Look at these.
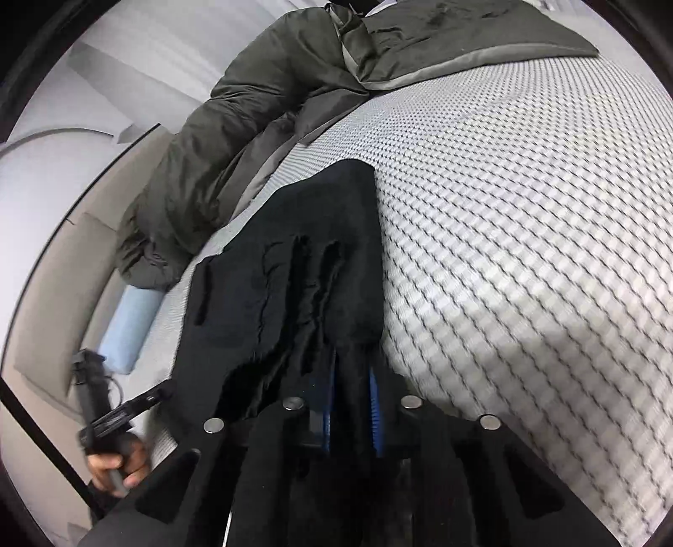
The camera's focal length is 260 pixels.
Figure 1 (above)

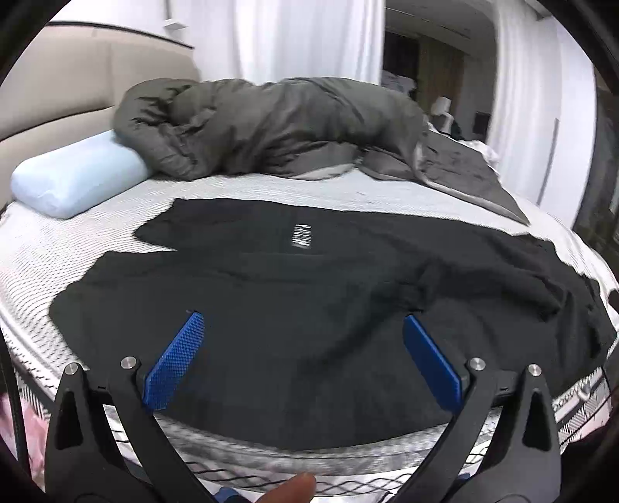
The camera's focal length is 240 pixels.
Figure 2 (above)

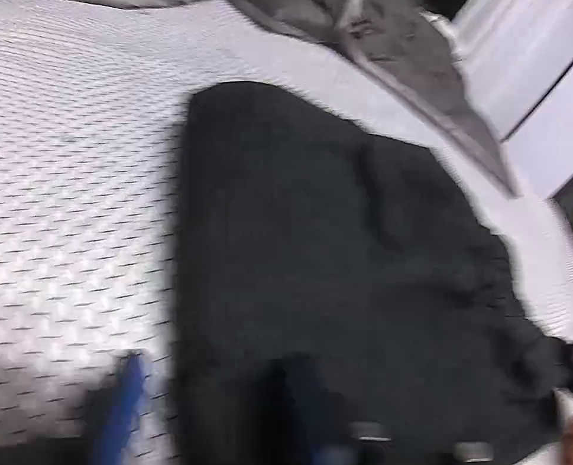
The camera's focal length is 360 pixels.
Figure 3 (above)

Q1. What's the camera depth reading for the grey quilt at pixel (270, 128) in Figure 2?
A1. about 0.710 m

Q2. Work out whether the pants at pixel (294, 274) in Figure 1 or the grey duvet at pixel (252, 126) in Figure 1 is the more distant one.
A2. the grey duvet

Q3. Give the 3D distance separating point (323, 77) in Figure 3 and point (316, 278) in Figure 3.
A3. about 0.455 m

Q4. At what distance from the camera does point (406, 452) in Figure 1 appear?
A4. about 0.060 m

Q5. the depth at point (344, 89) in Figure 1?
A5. about 0.506 m

